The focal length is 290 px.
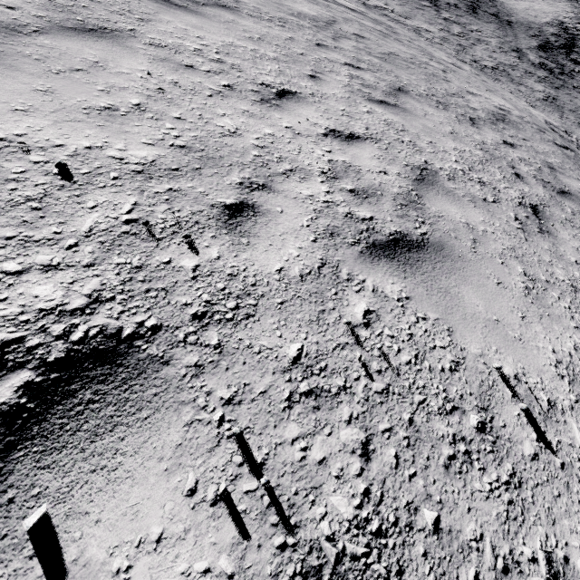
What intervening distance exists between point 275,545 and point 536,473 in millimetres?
1491

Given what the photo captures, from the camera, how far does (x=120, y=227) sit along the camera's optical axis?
5.19ft

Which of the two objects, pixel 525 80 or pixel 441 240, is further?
pixel 525 80

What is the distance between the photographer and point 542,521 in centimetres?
139

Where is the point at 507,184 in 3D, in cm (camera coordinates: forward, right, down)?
(479, 360, -174)

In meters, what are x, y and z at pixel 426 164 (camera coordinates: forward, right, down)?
(4.00, 1.88, -1.73)

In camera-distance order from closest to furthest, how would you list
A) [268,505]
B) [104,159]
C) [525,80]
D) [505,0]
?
[268,505] → [104,159] → [525,80] → [505,0]

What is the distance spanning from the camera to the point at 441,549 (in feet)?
3.78

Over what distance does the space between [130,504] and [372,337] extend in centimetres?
133

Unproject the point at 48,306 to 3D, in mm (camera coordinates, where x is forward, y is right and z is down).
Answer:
(1186, -987, 69)

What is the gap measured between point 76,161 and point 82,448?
169 centimetres

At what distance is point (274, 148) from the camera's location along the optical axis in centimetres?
285

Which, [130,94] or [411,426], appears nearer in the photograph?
[411,426]

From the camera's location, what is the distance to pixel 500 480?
144 centimetres

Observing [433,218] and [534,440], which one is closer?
[534,440]

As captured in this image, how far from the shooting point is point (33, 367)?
1.04m

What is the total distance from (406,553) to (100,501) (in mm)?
1106

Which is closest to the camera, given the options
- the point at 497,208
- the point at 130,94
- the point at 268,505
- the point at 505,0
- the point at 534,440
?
the point at 268,505

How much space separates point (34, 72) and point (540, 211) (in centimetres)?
638

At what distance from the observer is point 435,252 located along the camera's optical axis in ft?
8.61

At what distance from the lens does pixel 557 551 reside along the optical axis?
133cm

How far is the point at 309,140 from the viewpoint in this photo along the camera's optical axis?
10.6ft

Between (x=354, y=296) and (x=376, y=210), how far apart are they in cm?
123
